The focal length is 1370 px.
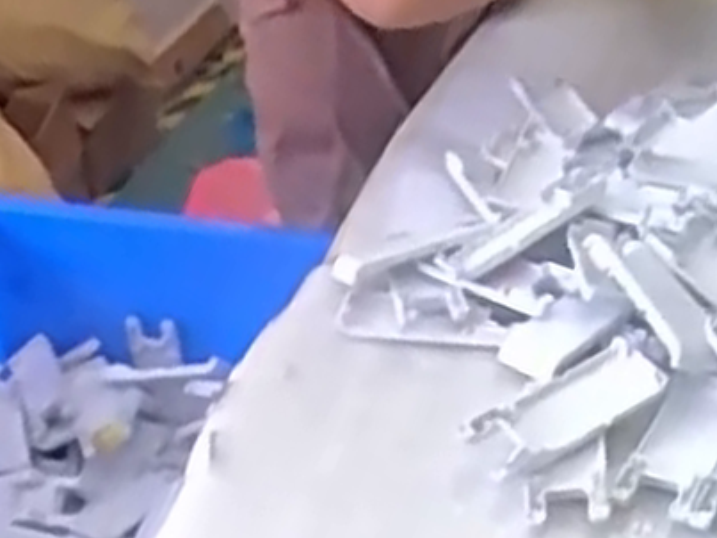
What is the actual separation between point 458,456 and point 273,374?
0.123m

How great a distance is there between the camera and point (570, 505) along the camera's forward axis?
64.5 centimetres

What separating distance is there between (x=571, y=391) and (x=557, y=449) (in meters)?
0.038

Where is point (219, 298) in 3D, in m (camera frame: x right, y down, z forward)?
(-0.105, 0.022, 1.051)

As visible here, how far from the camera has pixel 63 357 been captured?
1116 millimetres

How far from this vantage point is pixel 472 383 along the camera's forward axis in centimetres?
74.3

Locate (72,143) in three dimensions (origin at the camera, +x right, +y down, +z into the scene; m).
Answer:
(-0.468, -0.205, 2.267)

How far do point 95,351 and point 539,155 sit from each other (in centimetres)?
41.7

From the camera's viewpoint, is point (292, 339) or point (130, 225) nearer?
point (292, 339)

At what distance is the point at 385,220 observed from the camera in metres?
0.891

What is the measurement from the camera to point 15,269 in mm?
1094

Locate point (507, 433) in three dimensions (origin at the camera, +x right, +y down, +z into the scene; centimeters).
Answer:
(7.3, 8.0, 66.8)

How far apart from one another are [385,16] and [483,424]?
1.143 feet

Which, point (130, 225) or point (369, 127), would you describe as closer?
point (130, 225)

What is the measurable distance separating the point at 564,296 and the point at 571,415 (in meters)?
0.092

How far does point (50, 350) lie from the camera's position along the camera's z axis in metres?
1.116

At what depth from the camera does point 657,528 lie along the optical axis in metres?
0.631

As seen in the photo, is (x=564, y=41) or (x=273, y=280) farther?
(x=564, y=41)

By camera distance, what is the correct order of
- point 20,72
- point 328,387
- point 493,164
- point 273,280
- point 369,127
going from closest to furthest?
point 328,387
point 493,164
point 273,280
point 369,127
point 20,72

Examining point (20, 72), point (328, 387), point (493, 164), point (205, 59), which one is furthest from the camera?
point (205, 59)

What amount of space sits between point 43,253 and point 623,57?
0.525 metres

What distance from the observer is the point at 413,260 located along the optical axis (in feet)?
2.636

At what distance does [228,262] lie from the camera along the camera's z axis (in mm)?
1037
